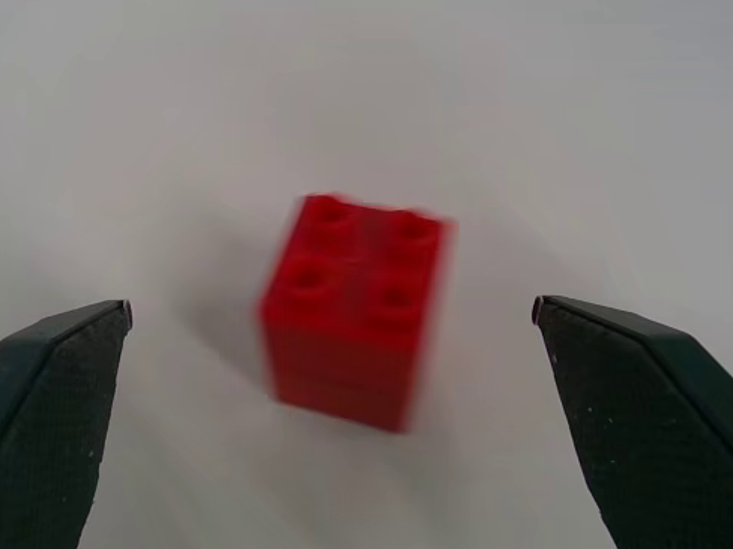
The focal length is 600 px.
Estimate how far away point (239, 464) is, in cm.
12.5
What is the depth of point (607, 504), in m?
0.078
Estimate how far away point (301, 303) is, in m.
0.112
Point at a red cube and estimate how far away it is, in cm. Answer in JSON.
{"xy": [355, 311], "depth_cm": 11.1}
